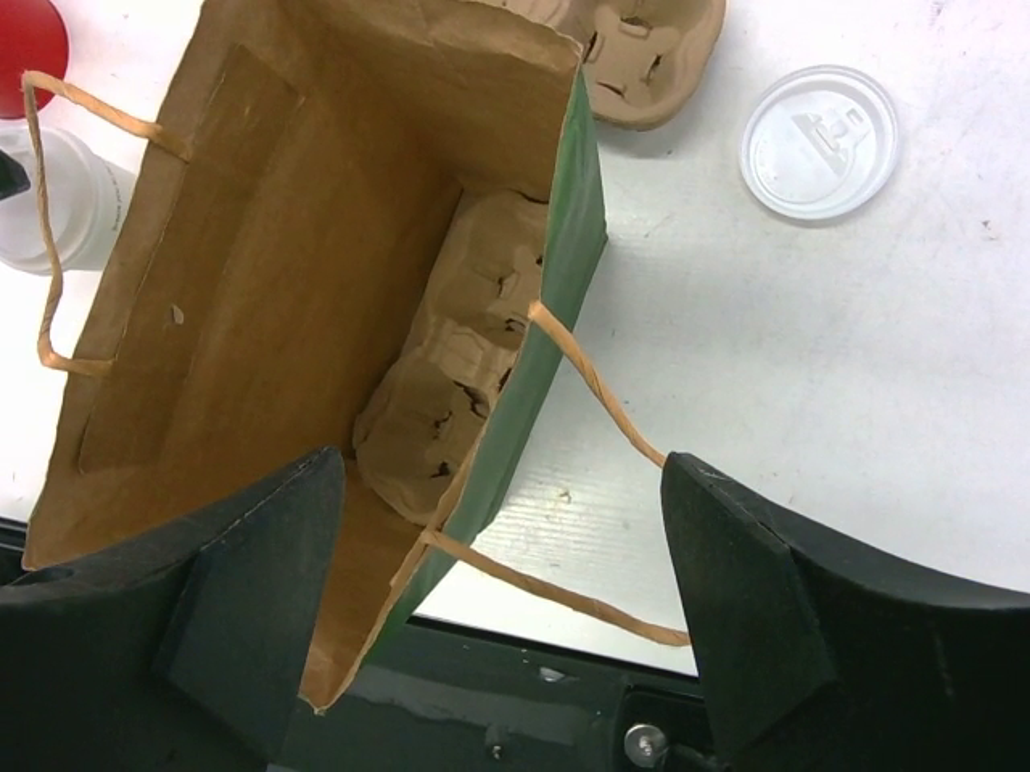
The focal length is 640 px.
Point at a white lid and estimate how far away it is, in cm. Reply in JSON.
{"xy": [821, 143], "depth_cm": 39.7}
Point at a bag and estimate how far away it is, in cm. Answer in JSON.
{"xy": [338, 140], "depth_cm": 27.5}
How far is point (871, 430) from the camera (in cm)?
40.2
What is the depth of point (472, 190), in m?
0.416
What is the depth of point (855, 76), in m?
0.392
